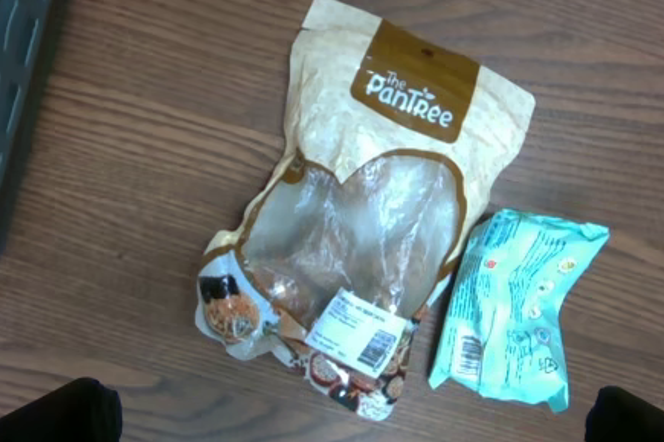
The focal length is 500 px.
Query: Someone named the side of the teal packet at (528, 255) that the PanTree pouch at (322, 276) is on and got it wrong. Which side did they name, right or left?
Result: right
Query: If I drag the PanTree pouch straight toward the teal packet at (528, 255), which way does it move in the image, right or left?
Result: right
